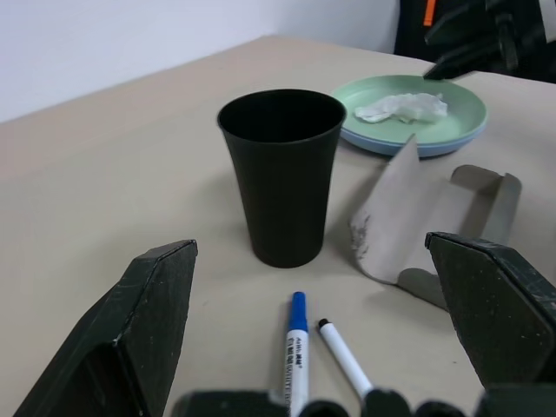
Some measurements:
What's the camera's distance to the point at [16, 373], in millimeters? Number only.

213

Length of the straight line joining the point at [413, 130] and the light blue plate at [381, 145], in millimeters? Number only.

80

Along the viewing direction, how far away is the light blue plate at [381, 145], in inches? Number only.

15

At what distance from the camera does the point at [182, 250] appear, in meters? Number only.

0.09

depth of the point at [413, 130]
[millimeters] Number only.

423

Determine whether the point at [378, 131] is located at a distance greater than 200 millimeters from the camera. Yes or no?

Yes.

